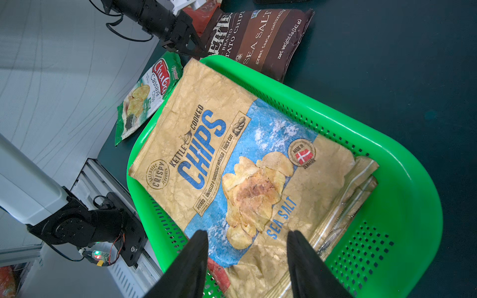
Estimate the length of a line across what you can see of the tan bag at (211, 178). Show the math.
Real size ≈ 31.0 cm
Edges: (146, 141), (332, 247)
Apparent size = sqrt((332 - 146)^2 + (247 - 141)^2) = 214 px
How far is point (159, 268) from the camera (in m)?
0.325
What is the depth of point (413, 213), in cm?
14.0
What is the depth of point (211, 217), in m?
0.238
